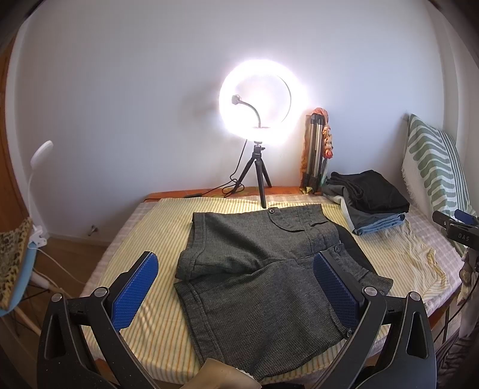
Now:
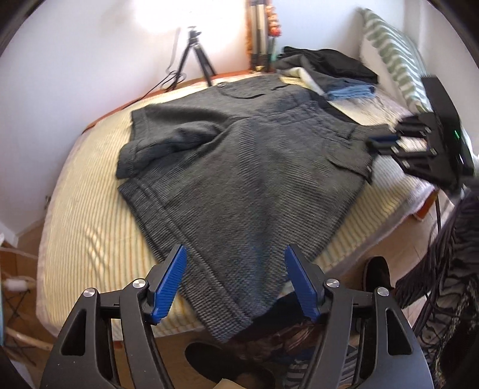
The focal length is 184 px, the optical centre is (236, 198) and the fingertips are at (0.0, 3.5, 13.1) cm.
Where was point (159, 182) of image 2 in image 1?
[206, 293]
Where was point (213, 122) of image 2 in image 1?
[255, 256]
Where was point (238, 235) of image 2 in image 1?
[246, 347]
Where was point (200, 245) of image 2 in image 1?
[222, 344]
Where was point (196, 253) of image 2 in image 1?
[218, 348]
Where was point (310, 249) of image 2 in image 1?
[286, 367]
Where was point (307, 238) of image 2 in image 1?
[286, 360]
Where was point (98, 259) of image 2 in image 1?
[147, 324]
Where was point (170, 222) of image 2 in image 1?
[207, 324]
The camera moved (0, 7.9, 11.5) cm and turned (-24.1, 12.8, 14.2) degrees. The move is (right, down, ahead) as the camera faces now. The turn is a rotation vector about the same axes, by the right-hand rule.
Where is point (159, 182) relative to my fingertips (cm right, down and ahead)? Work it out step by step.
In image 1: (206, 293)
Lens distortion: too large to triangulate
Estimated depth ~ 22.8 cm
Right of the camera ~ -10.2 cm
Down from the camera ~ -2.2 cm
From the fingertips = (right, down, depth) - fingertips = (-10.2, -2.2, 22.8) - (0.0, 3.5, 13.1) = (-10.2, -5.7, 9.7) cm
Between the fingers? no
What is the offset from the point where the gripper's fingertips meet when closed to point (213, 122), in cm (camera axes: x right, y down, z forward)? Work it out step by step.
In image 1: (255, 256)
Lens distortion: too large to triangulate
Estimated depth ~ 27.4 cm
Right of the camera ~ -3.7 cm
Down from the camera ~ -12.2 cm
From the fingertips = (right, down, depth) - fingertips = (-3.7, -12.2, 27.4) - (0.0, 3.5, 13.1) = (-3.7, -15.7, 14.3) cm
Between the fingers? no
